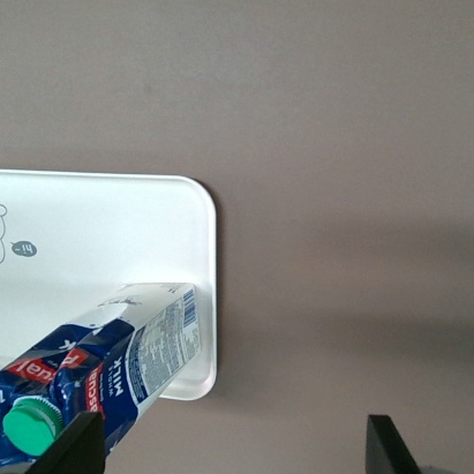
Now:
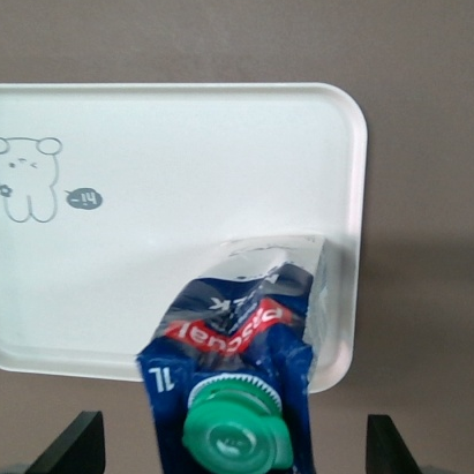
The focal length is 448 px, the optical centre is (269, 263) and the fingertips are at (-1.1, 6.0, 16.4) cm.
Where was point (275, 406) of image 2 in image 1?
[55, 416]
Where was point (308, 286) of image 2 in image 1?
[119, 336]
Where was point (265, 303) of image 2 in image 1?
[72, 352]
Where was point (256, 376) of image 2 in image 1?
[45, 398]
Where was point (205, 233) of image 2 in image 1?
[110, 278]
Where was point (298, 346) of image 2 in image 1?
[68, 382]
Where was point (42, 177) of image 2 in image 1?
out of view
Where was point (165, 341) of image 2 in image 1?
[4, 374]
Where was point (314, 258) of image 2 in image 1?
[150, 311]
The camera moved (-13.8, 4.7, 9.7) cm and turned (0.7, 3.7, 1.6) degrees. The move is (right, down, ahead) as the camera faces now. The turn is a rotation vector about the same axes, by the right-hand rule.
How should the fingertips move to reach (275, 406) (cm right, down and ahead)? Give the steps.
In image 1: (55, 416)
Lens distortion: small
Corrected for the turn = (55, 416) rotated by (-0.7, -3.7, -1.6) degrees = (22, 434)
Parallax in x = 22 - 275 = -253 px
Pixels from centre = 22 - 269 = -247 px
Depth = (focal length * move right - pixels from centre * move ahead) / parallax = (448 * (-13.8) - (-247) * 9.7) / (-253) = (-6182.4 - (-2395.9)) / (-253) = -3786.5 / (-253) = 15.0 cm
Right of the camera = (x - centre x) * depth / focal length = (275 - 269) * 15.0 / 448 = 0.2 cm
Down from the camera = (y - centre y) * depth / focal length = (406 - 263) * 15.0 / 448 = 4.8 cm
From the fingertips = (right, down, depth) - fingertips = (0.2, 4.8, 15.0) - (-1.1, 6.0, 16.4) = (1.3, -1.2, -1.4) cm
Between the fingers? maybe
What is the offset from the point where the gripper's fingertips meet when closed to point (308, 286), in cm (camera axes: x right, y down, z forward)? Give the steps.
In image 1: (119, 336)
Lens distortion: small
Corrected for the turn = (119, 336) rotated by (-0.7, -3.7, -1.6) degrees = (88, 348)
Parallax in x = 88 - 308 = -220 px
Pixels from centre = 88 - 269 = -181 px
Depth = (focal length * move right - pixels from centre * move ahead) / parallax = (448 * (-13.8) - (-181) * 9.7) / (-220) = (-6182.4 - (-1755.7)) / (-220) = -4426.7 / (-220) = 20.1 cm
Right of the camera = (x - centre x) * depth / focal length = (308 - 269) * 20.1 / 448 = 1.7 cm
Down from the camera = (y - centre y) * depth / focal length = (286 - 263) * 20.1 / 448 = 1.0 cm
From the fingertips = (right, down, depth) - fingertips = (1.7, 1.0, 20.1) - (-1.1, 6.0, 16.4) = (2.8, -5.0, 3.7) cm
Between the fingers? no
